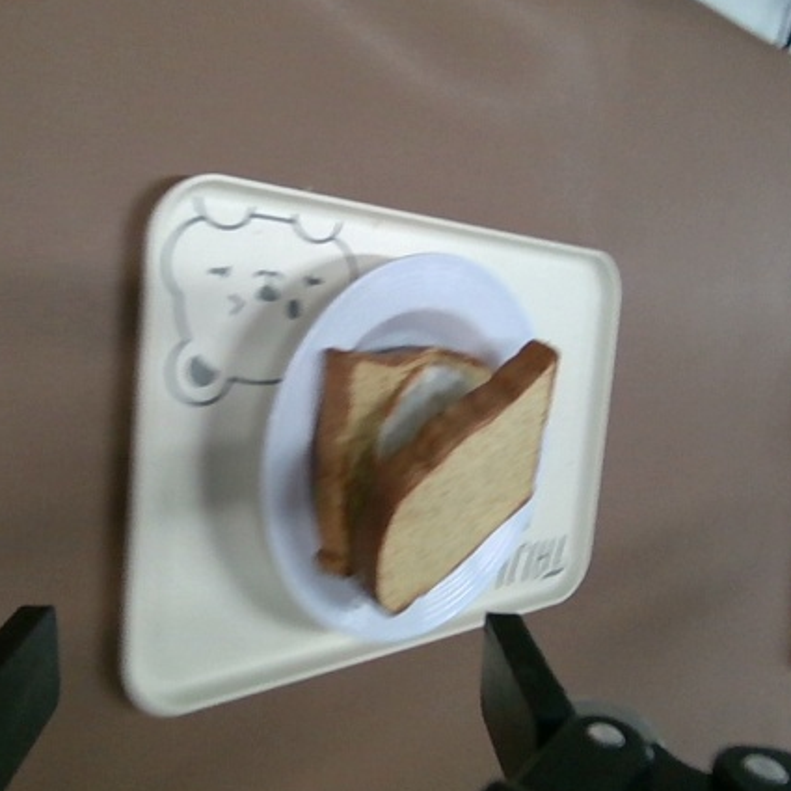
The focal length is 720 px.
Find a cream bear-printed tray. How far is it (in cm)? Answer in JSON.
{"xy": [246, 255], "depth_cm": 36.6}
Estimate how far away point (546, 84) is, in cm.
49.0
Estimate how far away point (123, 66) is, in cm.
32.0
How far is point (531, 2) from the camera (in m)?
0.471
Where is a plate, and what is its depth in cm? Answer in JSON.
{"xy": [419, 300], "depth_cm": 39.8}
